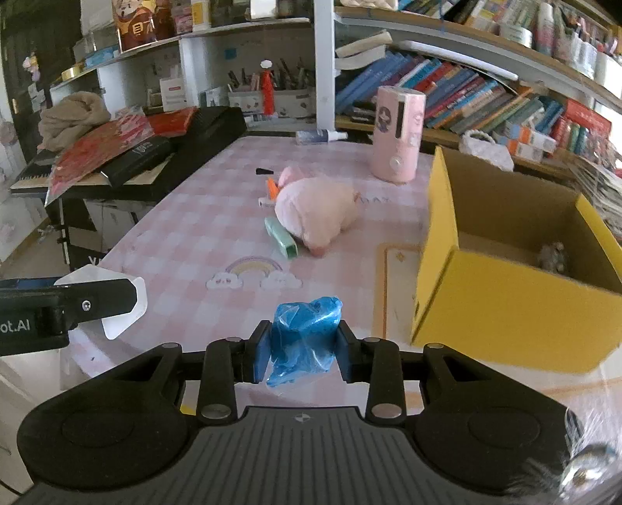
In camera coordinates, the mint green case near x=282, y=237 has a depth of 33.1 centimeters.
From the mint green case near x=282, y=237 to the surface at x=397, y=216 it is 18.0 centimeters.
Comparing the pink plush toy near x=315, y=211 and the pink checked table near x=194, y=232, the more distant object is the pink checked table.
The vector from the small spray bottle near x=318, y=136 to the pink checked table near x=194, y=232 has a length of 37.7 centimeters.
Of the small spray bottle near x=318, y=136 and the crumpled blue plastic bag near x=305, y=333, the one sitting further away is the small spray bottle.
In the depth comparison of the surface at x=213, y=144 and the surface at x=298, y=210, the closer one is the surface at x=298, y=210.
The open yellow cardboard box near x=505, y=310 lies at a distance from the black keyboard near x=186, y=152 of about 59.4 centimeters.
